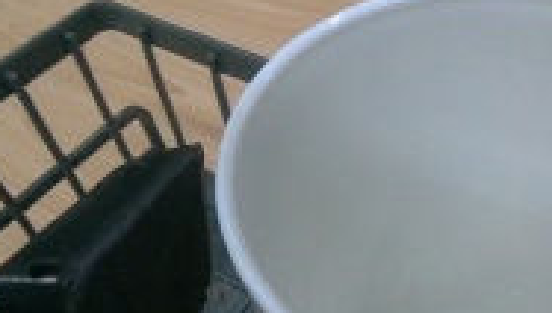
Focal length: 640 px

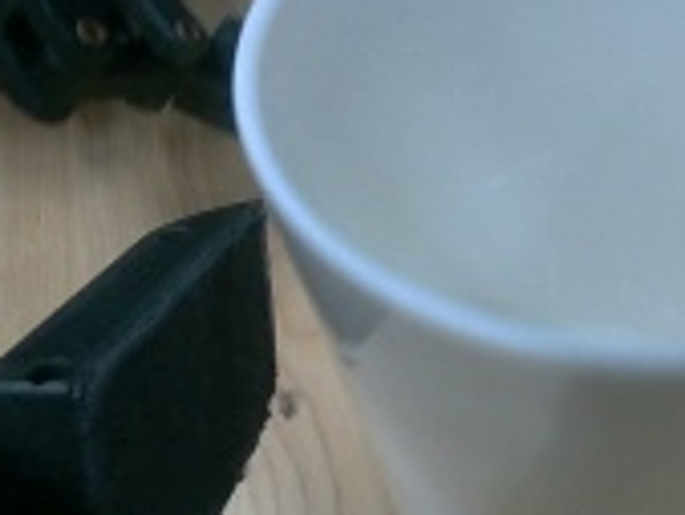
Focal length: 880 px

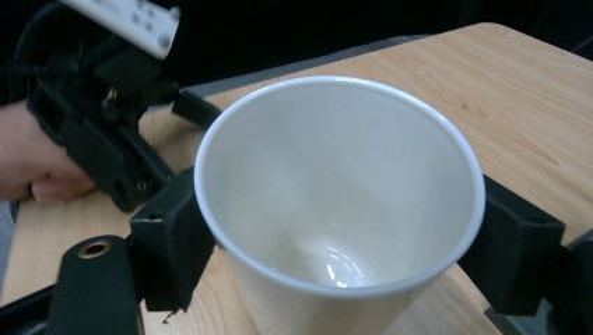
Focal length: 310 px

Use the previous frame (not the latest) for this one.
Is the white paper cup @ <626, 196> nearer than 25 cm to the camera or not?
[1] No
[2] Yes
[2]

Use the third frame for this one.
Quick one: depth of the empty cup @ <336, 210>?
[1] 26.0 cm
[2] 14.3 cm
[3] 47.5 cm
[2]

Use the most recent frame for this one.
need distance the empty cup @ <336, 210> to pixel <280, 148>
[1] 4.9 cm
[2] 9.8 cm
[1]

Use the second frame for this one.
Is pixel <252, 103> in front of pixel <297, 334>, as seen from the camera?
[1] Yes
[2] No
[1]

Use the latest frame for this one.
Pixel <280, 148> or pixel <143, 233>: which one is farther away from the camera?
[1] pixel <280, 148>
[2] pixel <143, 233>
[1]

